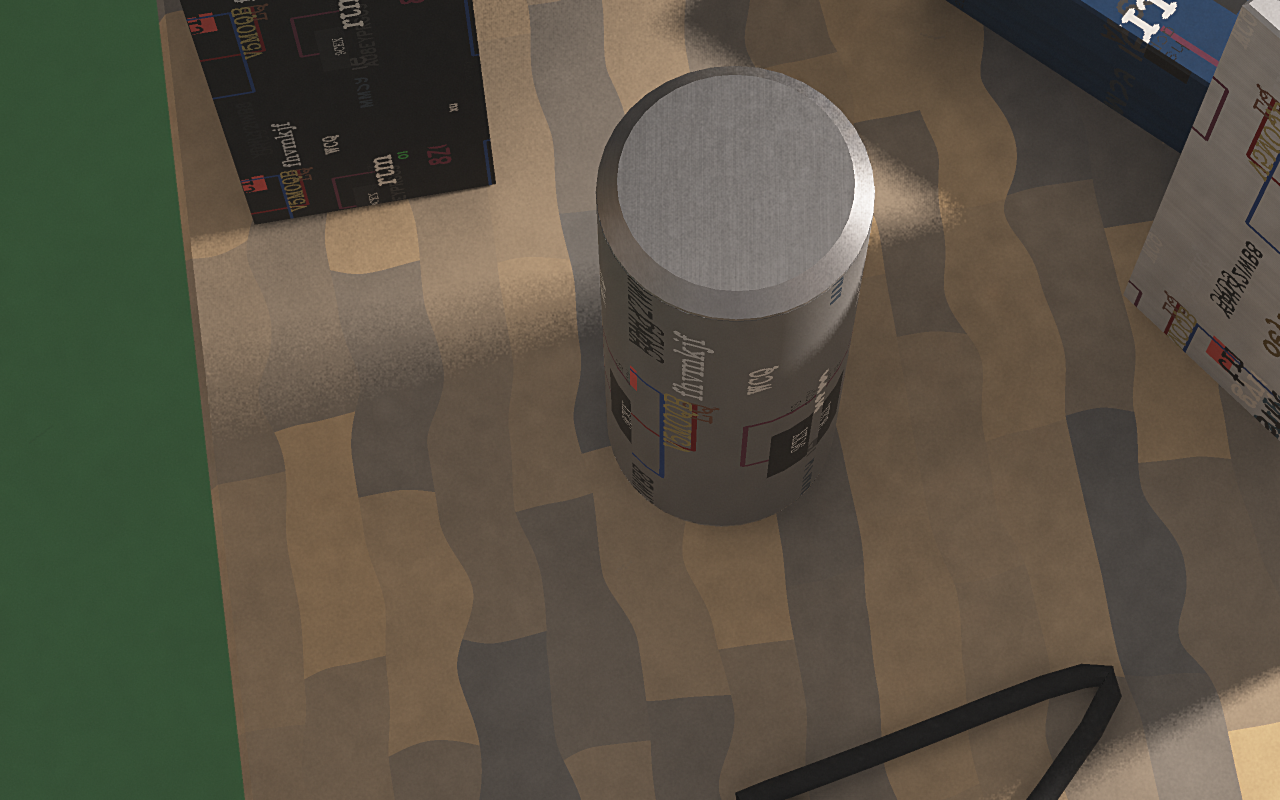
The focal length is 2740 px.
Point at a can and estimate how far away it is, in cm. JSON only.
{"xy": [729, 288], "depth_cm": 51.0}
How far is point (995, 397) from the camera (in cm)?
64.5
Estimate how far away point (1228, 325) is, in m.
0.62
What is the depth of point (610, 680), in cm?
62.2
